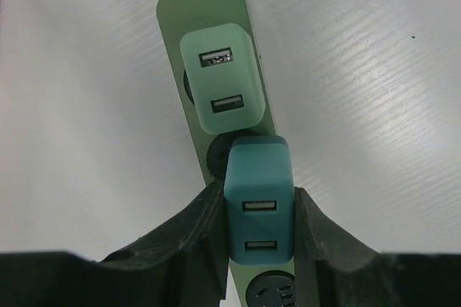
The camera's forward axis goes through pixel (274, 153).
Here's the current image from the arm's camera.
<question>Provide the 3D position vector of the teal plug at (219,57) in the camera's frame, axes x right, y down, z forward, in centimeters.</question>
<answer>(-2.1, -3.6, 12.5)</answer>
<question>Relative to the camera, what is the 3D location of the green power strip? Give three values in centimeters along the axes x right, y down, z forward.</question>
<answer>(-3.1, -7.4, 16.4)</answer>
